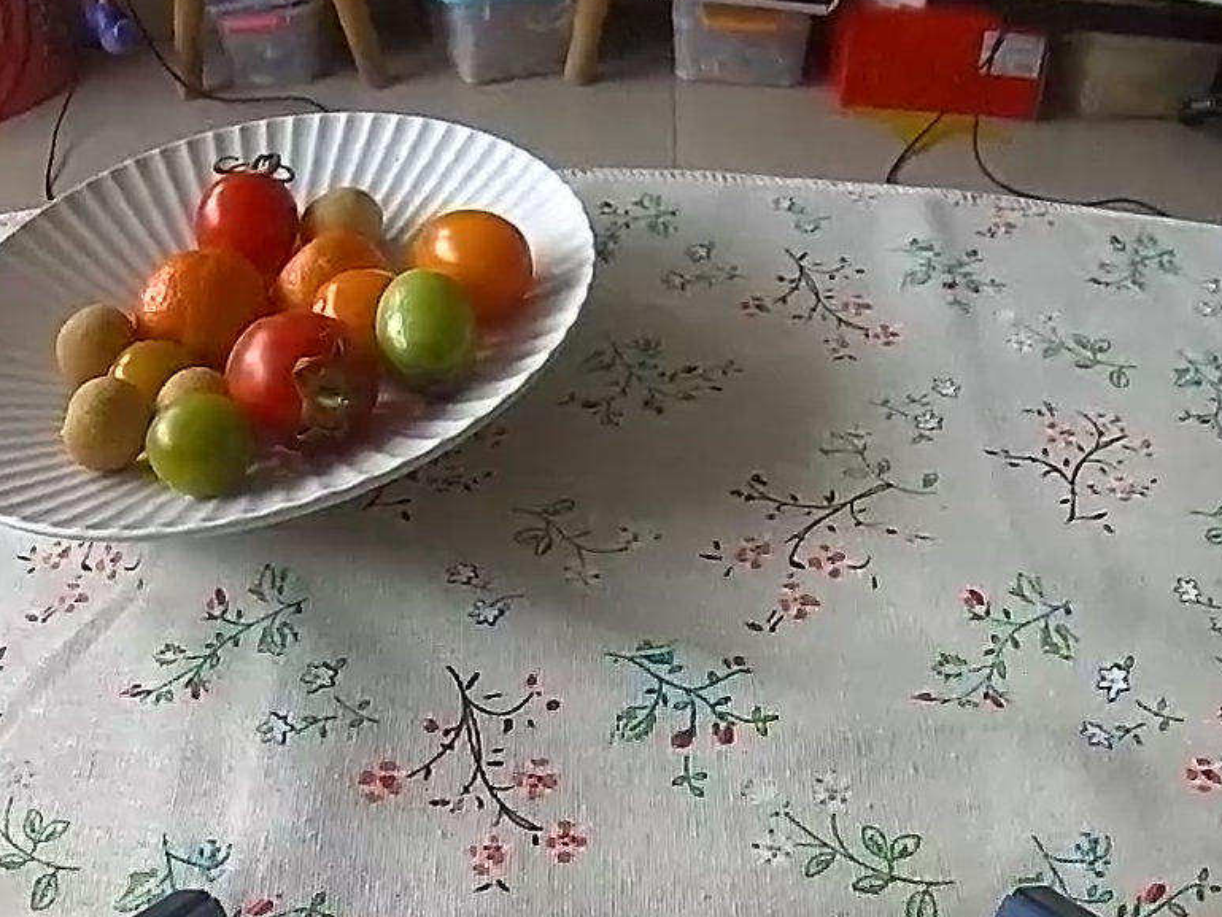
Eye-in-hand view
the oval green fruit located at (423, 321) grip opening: 2.6 cm.
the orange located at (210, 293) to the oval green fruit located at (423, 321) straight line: 7.9 cm.
